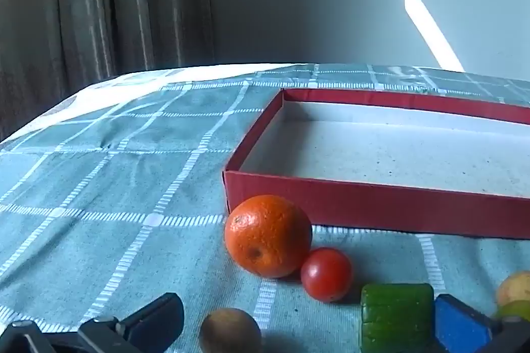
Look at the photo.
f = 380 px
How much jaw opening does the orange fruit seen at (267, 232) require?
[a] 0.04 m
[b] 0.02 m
a
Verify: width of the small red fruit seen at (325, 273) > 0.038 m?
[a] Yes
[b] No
b
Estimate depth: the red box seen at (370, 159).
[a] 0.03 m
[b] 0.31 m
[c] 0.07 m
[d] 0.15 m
b
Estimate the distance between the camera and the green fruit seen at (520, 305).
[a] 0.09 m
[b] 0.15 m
b
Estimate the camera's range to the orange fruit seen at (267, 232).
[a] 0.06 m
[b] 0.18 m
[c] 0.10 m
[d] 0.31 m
b
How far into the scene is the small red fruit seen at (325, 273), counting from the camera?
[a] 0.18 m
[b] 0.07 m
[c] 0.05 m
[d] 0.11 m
a
